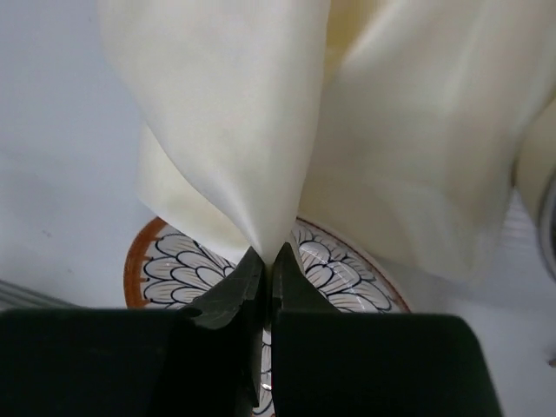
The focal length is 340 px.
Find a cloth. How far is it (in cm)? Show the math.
Location: (380, 135)
Edge pixels: (141, 140), (519, 140)
Span in pixels = 519 - 141 = 378 px
Physical span: about 19.6 cm
Depth = focal length * physical span / span in pixels = 340 * 19.6 / 378 = 17.6 cm
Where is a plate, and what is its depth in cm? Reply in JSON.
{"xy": [170, 269], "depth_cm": 24.8}
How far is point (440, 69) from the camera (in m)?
0.15
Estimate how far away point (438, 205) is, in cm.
17.4
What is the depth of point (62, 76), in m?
0.22
